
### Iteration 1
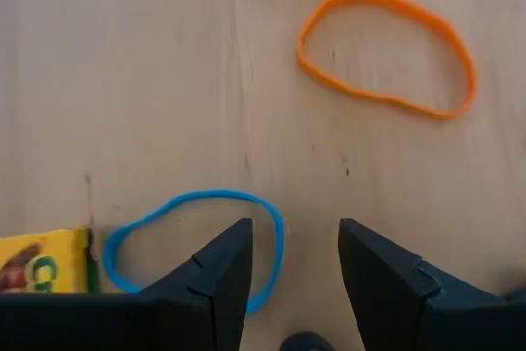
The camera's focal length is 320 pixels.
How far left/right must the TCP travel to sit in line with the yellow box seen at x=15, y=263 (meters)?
left 0.102


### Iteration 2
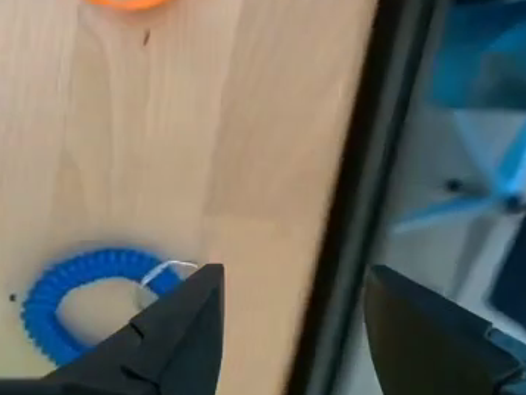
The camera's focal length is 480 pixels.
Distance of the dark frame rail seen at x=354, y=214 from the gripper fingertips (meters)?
0.079

